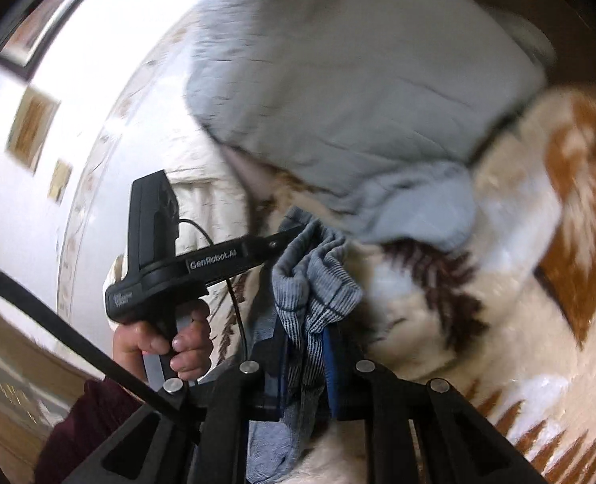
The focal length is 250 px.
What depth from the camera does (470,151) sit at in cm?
14.3

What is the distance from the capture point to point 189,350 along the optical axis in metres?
0.169

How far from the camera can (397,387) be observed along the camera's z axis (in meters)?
0.064

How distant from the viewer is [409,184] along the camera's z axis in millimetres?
183

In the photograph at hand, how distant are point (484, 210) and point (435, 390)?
0.417 ft

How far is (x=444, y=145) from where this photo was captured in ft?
0.506

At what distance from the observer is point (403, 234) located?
17.4cm

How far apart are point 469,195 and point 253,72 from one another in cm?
33.0

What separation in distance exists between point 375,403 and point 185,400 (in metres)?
0.059

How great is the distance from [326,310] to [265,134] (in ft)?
0.853

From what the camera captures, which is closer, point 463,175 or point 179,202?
point 463,175

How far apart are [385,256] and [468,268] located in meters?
0.078

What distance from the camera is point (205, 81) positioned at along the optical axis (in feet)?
1.262

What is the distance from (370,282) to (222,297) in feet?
1.089

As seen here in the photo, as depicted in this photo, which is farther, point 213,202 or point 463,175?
point 213,202

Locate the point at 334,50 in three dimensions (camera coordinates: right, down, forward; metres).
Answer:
(0.037, -0.207, 0.203)

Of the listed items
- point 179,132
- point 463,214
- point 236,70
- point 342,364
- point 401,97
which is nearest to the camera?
point 342,364

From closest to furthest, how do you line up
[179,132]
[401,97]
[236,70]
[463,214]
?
1. [463,214]
2. [401,97]
3. [236,70]
4. [179,132]

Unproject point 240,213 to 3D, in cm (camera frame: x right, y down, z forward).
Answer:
(-10.4, -5.3, 43.5)

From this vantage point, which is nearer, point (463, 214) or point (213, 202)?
point (463, 214)

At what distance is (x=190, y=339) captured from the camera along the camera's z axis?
0.169 m

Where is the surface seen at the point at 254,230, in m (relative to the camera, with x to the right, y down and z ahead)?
(-0.082, -0.021, 0.452)

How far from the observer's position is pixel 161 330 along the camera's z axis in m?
0.162
